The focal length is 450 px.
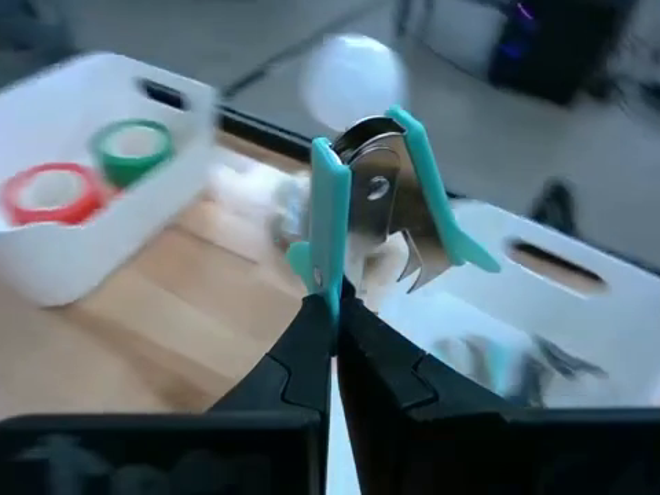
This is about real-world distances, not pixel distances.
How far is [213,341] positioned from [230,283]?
5.0 centimetres

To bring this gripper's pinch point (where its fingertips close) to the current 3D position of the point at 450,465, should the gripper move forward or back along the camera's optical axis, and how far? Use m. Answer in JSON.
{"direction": "back", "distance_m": 0.062}

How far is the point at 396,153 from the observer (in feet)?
0.38

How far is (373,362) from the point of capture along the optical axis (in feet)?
0.24

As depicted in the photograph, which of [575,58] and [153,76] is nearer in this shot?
[153,76]

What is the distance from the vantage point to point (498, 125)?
2128 millimetres

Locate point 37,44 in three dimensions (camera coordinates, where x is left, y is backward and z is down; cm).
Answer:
(32.1, -46.5, -22.3)

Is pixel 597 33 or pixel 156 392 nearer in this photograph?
pixel 156 392

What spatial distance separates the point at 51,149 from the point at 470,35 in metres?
2.80

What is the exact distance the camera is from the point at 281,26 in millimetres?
2586

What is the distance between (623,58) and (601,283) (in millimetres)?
2785

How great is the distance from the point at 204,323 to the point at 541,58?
2.50m

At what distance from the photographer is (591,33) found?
7.015ft

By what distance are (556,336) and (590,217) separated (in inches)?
65.50

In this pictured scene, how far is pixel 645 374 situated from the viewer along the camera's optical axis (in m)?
0.24

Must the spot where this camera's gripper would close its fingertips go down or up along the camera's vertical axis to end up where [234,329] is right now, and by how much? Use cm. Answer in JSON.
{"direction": "down", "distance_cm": 3.6}

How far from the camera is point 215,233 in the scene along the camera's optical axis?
35.9 centimetres

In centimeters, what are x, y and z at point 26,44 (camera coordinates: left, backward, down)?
(33.2, -46.3, -22.2)

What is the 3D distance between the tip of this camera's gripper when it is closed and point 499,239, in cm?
19.6

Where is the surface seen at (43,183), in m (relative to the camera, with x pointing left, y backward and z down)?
(0.201, -0.298, -0.045)

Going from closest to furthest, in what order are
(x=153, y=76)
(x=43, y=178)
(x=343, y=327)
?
(x=343, y=327)
(x=43, y=178)
(x=153, y=76)

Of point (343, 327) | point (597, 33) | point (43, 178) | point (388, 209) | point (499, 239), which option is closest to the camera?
point (343, 327)

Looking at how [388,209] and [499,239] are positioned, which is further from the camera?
[499,239]

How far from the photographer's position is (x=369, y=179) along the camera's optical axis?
0.380ft

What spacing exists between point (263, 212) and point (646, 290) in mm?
269

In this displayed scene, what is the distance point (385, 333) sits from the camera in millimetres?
85

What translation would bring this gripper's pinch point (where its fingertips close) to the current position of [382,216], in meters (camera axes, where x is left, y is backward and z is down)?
(-0.011, -0.013, -0.027)
